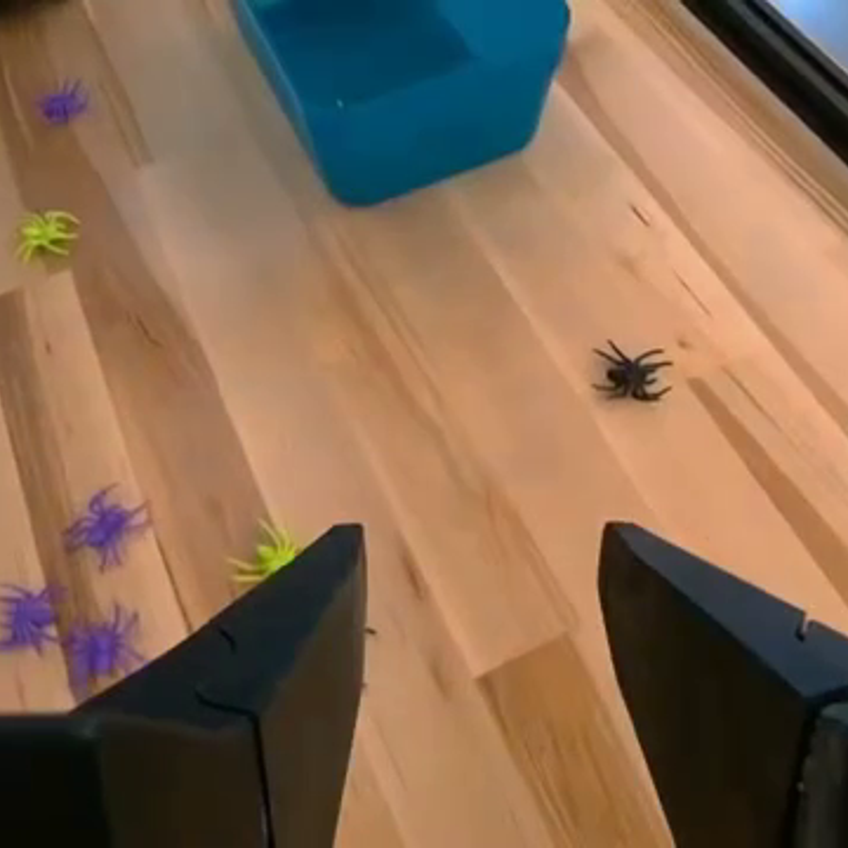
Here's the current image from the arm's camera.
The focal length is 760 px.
<question>What is the Euclidean distance from the gripper fingertips to the purple spider seen at (x=27, y=615)?
(1) 937 millimetres
(2) 245 millimetres
(3) 480 millimetres
(4) 1832 millimetres</question>
<answer>(2)</answer>
<question>If the jaws kept going straight ahead, would they pass within 34 millimetres of the black spider seen at (x=630, y=373)?
(1) Yes
(2) No</question>
<answer>(2)</answer>
<question>Estimate how far the green spider seen at (x=48, y=234) sits to the left or right of the gripper tips.
(1) 196 millimetres left
(2) 196 millimetres right</question>
<answer>(1)</answer>
<question>What forward advance puts the fingertips level with the green spider seen at (x=48, y=234)?
(1) 285 millimetres
(2) 572 millimetres</question>
<answer>(1)</answer>
